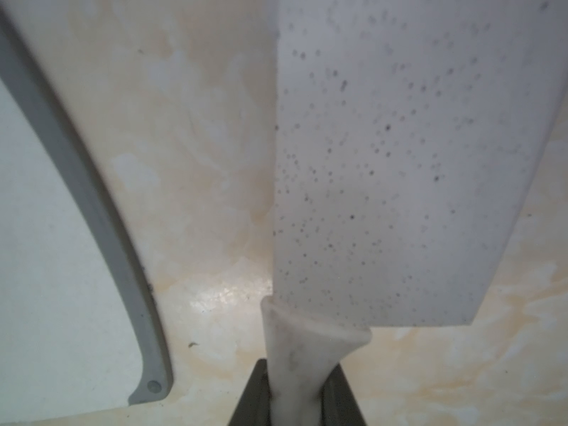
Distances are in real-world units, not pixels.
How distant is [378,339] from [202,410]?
11.2 centimetres

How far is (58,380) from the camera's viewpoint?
142 mm

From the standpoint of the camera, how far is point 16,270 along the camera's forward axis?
118 mm

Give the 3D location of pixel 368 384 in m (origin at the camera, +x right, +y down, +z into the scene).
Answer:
(0.044, 0.084, 0.121)

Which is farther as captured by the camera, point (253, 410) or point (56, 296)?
point (56, 296)

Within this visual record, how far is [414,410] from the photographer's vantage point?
12.4 centimetres

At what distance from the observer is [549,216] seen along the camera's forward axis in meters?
0.086

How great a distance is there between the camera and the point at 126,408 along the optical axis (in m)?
0.148

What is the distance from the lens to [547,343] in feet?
0.337

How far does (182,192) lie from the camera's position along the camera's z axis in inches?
3.87

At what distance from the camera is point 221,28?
0.261 ft

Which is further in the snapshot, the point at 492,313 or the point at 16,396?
the point at 16,396

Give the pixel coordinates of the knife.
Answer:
(397, 166)

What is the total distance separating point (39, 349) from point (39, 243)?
67 mm

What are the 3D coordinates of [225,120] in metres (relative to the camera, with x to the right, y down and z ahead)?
(-0.021, -0.031, 0.088)

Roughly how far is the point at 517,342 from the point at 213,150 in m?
0.156

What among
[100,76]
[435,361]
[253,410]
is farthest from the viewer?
[435,361]

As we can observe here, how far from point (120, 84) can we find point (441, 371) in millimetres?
181
